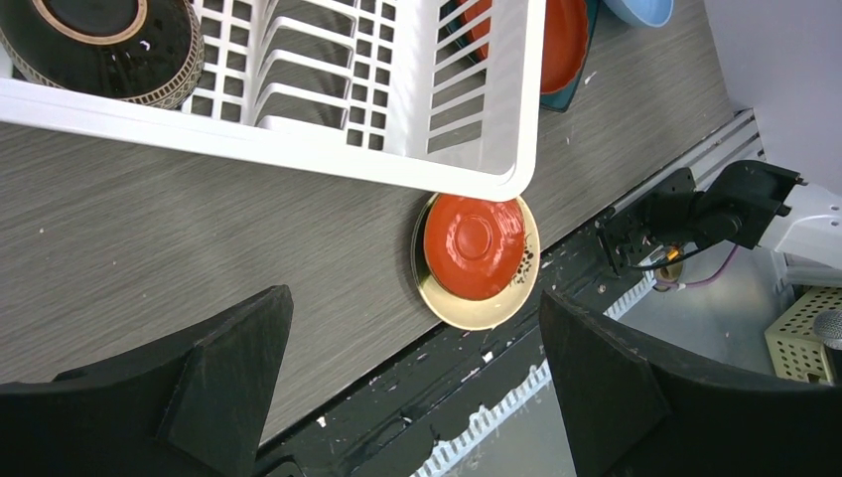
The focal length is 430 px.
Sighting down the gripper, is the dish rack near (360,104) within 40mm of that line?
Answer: no
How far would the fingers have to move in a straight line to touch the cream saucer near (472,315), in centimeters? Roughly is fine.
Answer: The cream saucer near (472,315) is located 28cm from the end effector's fingertips.
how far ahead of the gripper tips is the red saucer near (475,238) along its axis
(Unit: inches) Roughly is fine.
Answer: The axial distance from the jaws to the red saucer near (475,238) is 8in.
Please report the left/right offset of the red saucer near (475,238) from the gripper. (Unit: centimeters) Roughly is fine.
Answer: Relative to the jaws, the side-to-side position of the red saucer near (475,238) is 6cm to the right.
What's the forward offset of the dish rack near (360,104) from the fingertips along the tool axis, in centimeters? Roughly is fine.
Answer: Along the gripper's pointing direction, the dish rack near (360,104) lies ahead of the fingertips by 25cm.
